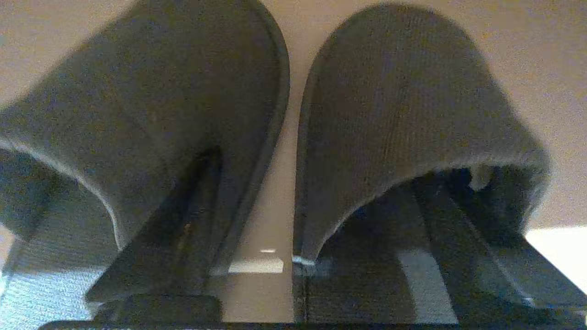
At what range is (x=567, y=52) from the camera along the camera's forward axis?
179 mm

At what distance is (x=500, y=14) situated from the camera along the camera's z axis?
0.607 feet

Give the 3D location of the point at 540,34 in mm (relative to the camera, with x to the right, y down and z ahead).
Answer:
(153, -82, 182)

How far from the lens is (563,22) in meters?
0.184

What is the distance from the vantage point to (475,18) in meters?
0.184

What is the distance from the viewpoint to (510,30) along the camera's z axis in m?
0.182

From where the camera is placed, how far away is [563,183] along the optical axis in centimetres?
15.9

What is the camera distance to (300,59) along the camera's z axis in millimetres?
181

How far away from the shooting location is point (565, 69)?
176mm

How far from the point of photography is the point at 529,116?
17.1cm

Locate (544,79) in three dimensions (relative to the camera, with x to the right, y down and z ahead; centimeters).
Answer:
(14.9, -5.2, 17.5)
